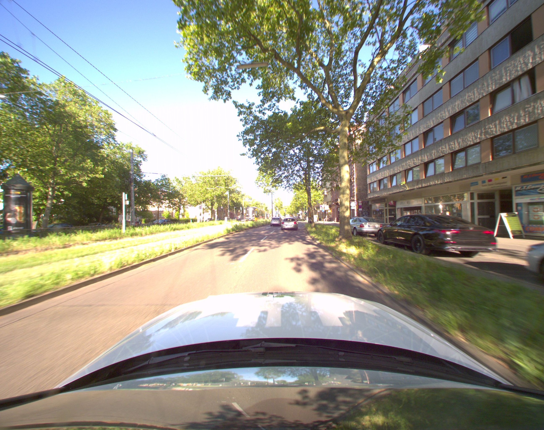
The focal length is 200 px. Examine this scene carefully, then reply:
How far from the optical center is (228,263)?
22.1ft

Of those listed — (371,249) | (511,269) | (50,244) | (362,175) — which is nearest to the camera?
(511,269)

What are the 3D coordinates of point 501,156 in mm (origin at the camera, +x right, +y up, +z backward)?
(13521, 3383, -12199)

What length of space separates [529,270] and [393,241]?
178 inches

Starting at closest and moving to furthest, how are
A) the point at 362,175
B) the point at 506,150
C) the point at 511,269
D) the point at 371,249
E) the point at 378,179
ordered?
the point at 511,269, the point at 371,249, the point at 506,150, the point at 378,179, the point at 362,175

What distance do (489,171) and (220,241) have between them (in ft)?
57.1

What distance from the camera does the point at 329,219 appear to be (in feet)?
180

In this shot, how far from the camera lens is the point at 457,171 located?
15.2m

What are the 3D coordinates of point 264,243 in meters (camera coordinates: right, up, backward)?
(-0.64, -1.65, -11.49)

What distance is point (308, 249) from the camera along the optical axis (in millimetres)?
9063

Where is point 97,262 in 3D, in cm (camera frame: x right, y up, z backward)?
(-576, -155, -658)

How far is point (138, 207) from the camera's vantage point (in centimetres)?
3430

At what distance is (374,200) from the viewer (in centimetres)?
2912

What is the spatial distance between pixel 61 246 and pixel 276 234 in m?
13.2

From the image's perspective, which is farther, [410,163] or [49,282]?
[410,163]

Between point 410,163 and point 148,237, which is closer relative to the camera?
point 148,237

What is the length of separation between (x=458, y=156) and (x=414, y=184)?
4.87m

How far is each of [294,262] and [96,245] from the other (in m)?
11.0

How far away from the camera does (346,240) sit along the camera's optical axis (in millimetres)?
9689

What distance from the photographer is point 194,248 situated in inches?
383

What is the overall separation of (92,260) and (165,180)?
38.3m

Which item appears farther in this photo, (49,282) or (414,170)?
(414,170)

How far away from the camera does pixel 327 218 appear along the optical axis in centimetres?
5913
